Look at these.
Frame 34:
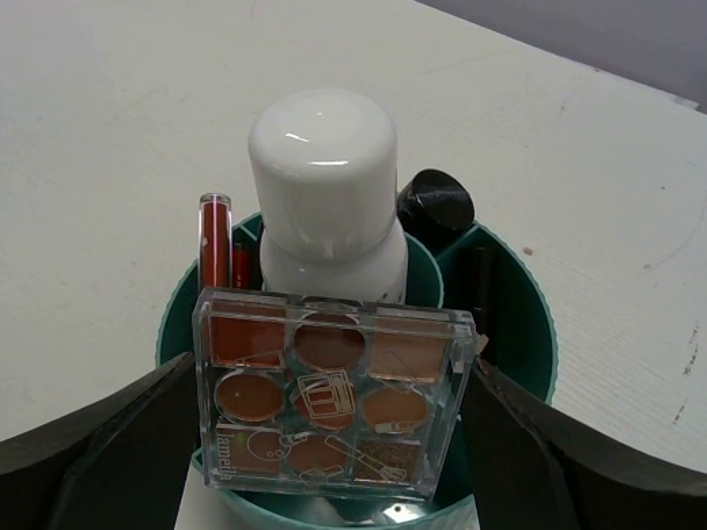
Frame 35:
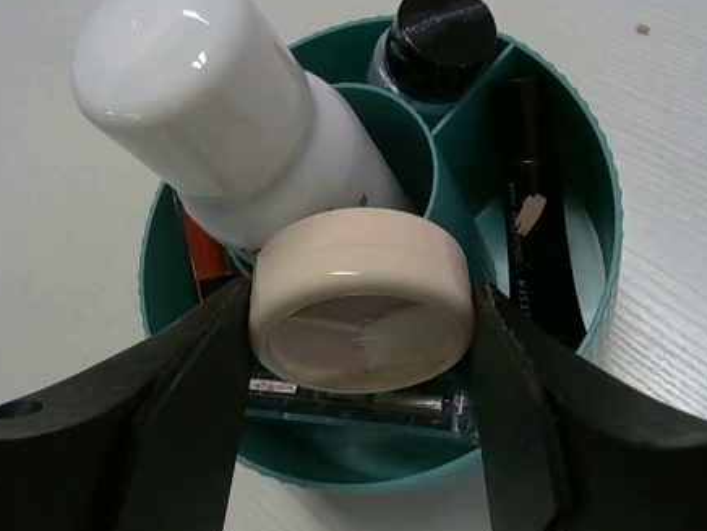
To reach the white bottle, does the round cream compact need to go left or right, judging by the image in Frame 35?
left
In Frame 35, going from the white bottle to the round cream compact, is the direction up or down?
down
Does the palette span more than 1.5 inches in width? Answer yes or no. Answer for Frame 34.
yes
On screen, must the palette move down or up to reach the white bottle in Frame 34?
up
